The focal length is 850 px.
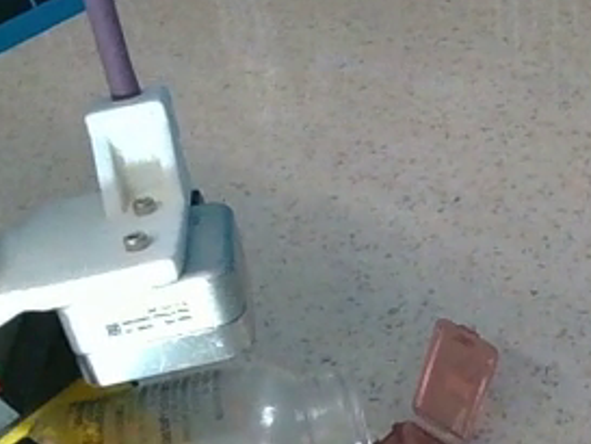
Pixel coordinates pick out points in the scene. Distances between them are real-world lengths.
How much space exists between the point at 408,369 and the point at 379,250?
0.081 meters

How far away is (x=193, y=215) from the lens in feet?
0.696

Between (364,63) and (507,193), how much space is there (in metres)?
0.178

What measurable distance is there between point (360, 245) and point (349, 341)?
6.5 cm

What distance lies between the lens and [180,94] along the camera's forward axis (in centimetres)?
58.7

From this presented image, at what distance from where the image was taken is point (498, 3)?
601 mm

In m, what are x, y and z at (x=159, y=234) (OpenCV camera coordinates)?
(-0.031, 0.003, 0.198)

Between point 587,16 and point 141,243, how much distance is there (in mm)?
455

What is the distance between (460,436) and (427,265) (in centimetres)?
12.5

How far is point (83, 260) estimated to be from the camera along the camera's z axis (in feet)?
0.639

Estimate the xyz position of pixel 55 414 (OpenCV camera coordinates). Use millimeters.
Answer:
(-65, 53, 234)

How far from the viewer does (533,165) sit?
0.442m

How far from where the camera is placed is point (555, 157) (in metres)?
0.445

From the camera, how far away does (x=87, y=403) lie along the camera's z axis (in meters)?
0.234

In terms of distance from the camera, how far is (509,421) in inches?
12.48

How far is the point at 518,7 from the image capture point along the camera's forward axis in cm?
58.9

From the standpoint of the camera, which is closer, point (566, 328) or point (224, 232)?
point (224, 232)

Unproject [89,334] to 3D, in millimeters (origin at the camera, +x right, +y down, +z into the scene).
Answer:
(-46, 25, 193)

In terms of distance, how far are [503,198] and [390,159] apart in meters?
0.075
